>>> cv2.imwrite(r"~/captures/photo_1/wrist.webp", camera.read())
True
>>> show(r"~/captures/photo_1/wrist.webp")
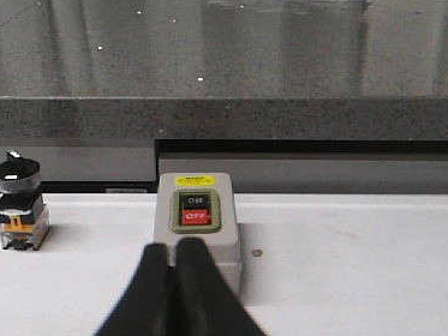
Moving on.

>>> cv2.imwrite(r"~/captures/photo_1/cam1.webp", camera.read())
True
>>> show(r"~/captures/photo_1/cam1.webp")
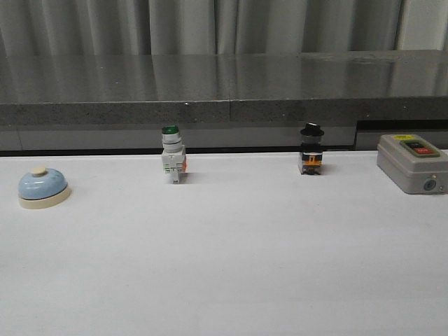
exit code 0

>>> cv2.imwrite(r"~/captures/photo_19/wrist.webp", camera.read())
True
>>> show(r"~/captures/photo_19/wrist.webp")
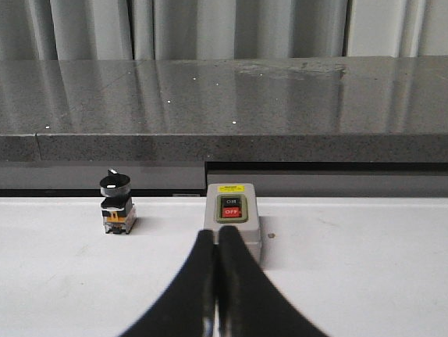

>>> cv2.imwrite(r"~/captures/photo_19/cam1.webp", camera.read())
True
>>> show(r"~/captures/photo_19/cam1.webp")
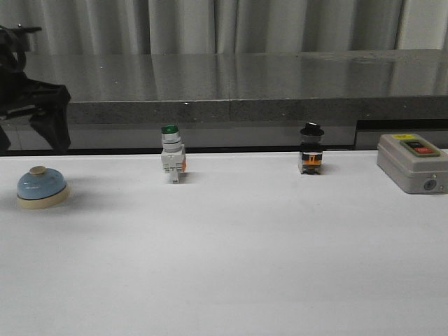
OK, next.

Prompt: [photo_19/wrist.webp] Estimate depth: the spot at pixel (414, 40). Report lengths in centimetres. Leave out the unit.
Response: 103.4

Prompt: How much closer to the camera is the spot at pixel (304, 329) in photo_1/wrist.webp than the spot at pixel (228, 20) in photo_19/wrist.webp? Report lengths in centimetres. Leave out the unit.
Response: 68.2

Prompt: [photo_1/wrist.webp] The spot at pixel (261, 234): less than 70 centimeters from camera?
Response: yes

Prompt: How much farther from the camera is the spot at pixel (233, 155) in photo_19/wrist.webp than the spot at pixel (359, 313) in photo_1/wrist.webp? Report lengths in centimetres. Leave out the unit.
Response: 10.3

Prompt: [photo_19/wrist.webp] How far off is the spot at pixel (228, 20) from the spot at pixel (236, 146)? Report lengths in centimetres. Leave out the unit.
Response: 69.1

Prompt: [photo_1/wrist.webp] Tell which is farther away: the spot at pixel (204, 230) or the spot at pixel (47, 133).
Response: spot at pixel (47, 133)

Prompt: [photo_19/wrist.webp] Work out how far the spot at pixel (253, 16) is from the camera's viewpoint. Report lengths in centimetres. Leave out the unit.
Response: 110.5

